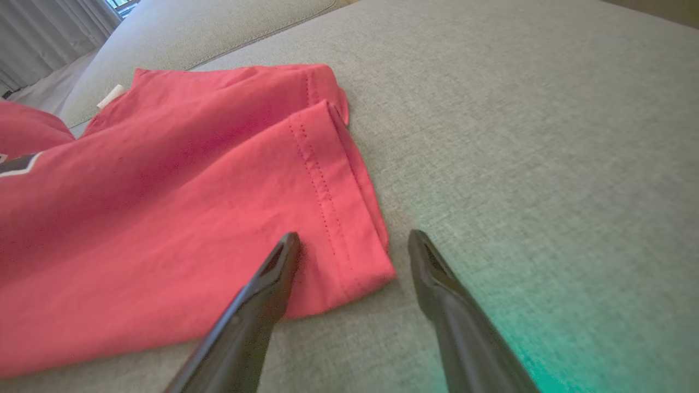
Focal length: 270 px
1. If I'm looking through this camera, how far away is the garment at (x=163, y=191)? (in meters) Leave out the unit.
0.137
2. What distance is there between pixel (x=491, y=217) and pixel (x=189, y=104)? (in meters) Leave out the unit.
0.154
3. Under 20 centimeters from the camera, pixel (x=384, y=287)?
Yes
